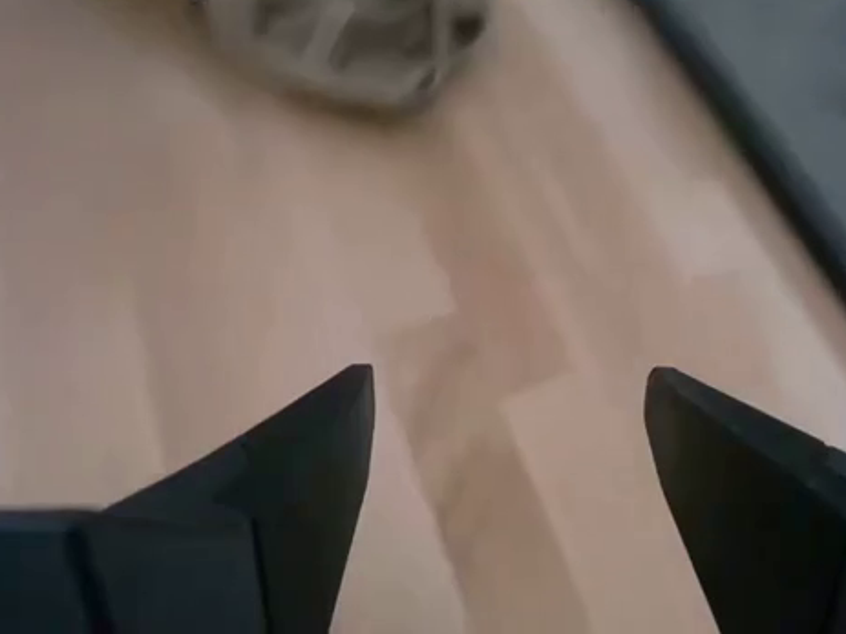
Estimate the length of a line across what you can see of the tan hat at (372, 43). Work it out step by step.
True size ≈ 15.0 cm
Opposite edges: (214, 43), (474, 43)
Size in the image = 474 - 214 = 260 px
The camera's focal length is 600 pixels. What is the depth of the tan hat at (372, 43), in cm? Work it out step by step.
Depth = focal length * true size / size in the image = 600 * 15.0 / 260 = 34.6 cm
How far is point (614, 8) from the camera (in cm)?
45.3
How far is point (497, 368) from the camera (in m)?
0.29
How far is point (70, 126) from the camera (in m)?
0.29
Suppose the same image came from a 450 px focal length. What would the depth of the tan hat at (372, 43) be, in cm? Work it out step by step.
Depth = focal length * true size / size in the image = 450 * 15.0 / 260 = 26.0 cm
